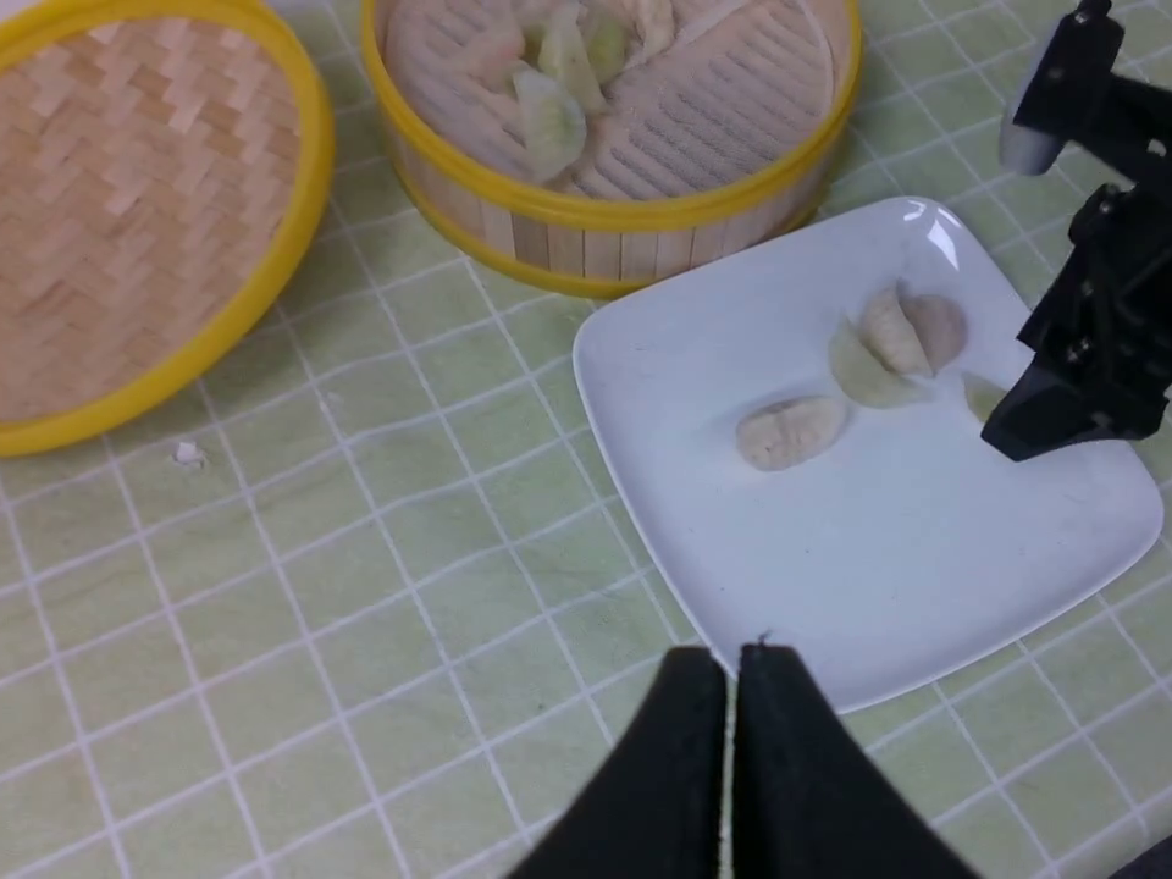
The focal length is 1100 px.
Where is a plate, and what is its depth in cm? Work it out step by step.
Position in the image: (886, 557)
Edge pixels: (765, 244), (974, 661)
Apparent size = √((974 - 765)² + (661 - 244)²) = 466 px
True size ≈ 23.6 cm
Distance = focal length × true size / apparent size = 1100 × 23.6 / 466 = 55.7 cm
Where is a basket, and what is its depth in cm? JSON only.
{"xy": [127, 114], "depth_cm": 56.3}
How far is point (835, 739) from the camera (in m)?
0.09
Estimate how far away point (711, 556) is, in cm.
51.5
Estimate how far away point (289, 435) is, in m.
0.53
